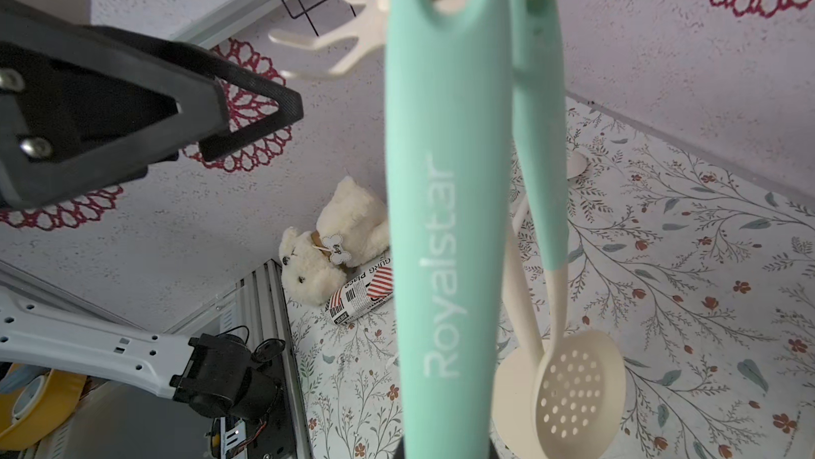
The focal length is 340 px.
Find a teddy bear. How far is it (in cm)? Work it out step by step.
Position in the image: (350, 239)
Opposite edges: (283, 286), (380, 200)
Apparent span = sqrt((380 - 283)^2 + (286 - 200)^2) = 130 px
Physical span: about 22.1 cm
Distance = focal length * physical span / apparent span = 340 * 22.1 / 130 = 57.8 cm
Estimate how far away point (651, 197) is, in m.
0.52
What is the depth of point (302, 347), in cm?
58.7
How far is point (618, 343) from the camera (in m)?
0.42
